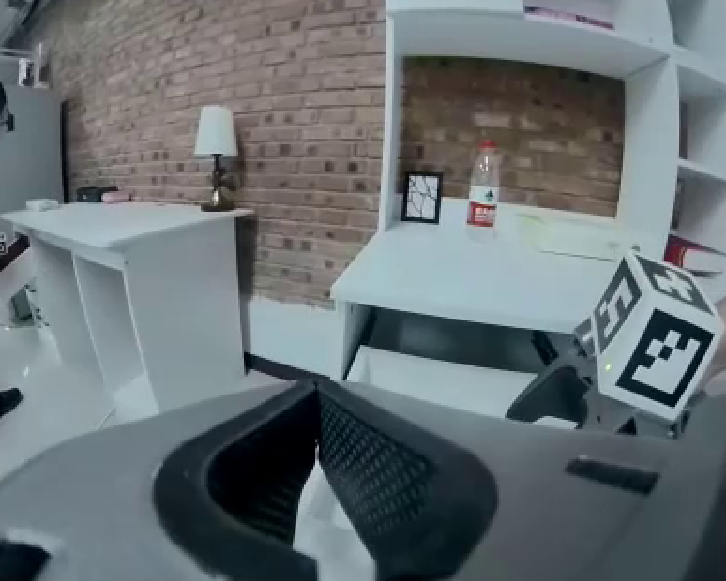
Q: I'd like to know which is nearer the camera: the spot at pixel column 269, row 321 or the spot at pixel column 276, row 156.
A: spot at pixel column 276, row 156
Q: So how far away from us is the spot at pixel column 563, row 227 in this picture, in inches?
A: 22
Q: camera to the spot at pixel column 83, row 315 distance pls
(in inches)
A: 36
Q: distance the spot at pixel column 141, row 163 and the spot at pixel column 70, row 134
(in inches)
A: 35
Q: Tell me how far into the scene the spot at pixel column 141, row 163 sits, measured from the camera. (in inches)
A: 41
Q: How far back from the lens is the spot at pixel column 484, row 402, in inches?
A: 16
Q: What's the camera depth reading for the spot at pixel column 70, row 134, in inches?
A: 42
